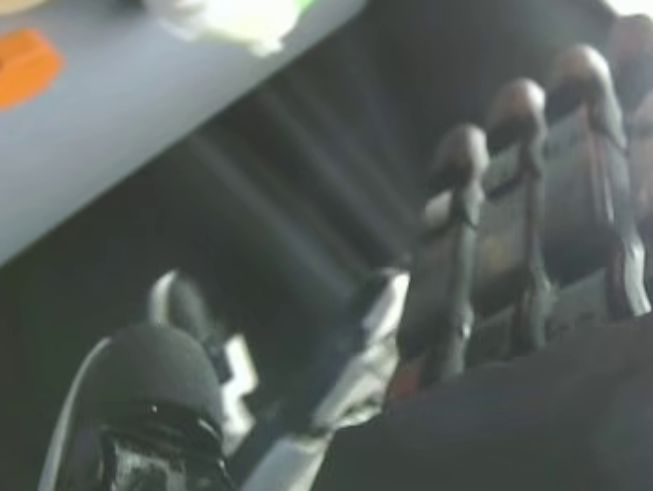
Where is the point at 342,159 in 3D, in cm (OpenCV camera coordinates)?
(2.4, -12.6, 92.1)

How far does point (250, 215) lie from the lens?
91.3cm

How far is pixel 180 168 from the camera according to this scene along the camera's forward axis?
35.30 inches

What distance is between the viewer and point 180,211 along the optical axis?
0.91 metres

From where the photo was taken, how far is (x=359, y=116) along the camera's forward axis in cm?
92.0

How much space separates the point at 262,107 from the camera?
35.35 inches

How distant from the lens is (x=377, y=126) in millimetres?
937

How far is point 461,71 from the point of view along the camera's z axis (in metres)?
0.85

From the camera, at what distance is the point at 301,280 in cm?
93.0

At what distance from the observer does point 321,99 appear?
0.91 m

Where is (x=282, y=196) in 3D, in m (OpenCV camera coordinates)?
(-0.059, -0.069, 0.917)
